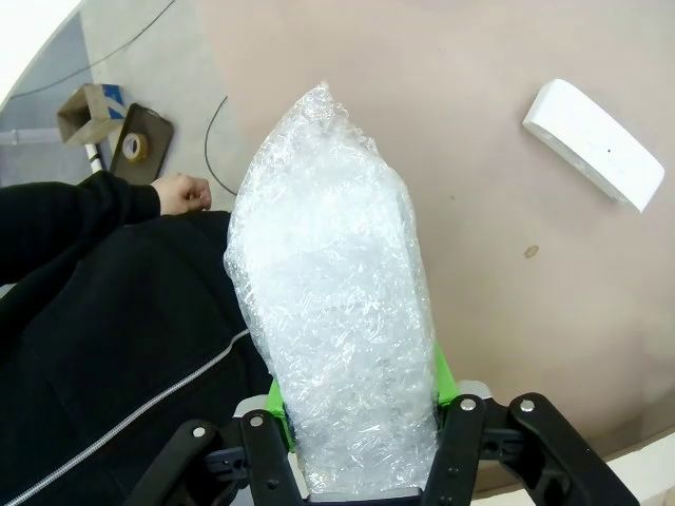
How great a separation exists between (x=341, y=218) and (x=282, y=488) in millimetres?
69

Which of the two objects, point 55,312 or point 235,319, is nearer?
point 55,312

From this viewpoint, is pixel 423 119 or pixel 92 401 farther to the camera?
pixel 423 119

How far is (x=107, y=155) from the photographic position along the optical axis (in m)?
1.545

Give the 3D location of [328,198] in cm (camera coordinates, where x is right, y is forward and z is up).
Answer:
(-0.2, 9.9, 1.5)

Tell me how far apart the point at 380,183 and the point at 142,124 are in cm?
165.1

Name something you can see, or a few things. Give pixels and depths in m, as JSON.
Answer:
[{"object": "wrapped clock", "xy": [332, 316], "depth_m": 0.104}, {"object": "white clock", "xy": [593, 142], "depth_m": 0.251}]

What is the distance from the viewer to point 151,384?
316mm

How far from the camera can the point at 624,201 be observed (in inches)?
10.82

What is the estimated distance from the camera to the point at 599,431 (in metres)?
0.381

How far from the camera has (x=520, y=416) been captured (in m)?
0.093

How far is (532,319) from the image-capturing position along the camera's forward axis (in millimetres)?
371

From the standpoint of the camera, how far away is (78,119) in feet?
4.504

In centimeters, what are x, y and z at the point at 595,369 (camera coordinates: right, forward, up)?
(30.5, 36.4, -13.3)

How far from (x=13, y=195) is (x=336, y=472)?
439 millimetres

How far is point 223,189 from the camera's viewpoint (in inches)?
55.47

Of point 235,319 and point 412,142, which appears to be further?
point 235,319

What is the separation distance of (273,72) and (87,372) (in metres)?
0.345
